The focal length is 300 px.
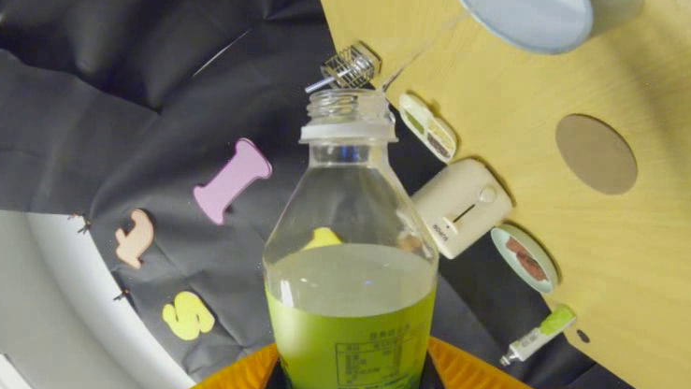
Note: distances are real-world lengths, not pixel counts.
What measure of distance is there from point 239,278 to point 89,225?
2.922 feet

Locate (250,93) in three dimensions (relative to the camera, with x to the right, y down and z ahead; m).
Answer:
(-0.280, -0.346, 0.818)

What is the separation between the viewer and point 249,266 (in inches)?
34.04

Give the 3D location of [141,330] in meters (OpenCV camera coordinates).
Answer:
(-0.967, 0.710, 1.027)

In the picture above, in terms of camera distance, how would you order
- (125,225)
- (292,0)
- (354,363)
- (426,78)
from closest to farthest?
(354,363)
(426,78)
(292,0)
(125,225)

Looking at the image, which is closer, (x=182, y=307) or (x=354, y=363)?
(x=354, y=363)

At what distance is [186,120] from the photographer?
860 mm

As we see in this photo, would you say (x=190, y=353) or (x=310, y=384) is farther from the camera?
(x=190, y=353)

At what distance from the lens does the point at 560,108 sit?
259 mm

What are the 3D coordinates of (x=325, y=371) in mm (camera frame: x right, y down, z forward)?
(-7, 70, 87)

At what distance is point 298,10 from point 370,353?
3.354ft

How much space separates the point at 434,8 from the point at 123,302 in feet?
5.261

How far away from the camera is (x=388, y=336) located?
8.6cm

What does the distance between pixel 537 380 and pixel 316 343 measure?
3.576 ft

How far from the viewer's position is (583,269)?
42.6 centimetres

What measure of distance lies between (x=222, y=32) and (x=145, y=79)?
0.303m

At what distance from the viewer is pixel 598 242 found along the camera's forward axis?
0.338m

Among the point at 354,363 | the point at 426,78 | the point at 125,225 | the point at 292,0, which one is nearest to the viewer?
the point at 354,363

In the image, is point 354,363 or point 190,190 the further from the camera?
point 190,190

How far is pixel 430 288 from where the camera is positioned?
0.312 feet

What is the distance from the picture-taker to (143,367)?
3.391 feet

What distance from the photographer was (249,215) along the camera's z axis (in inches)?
33.54

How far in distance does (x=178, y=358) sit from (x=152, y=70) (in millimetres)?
1297
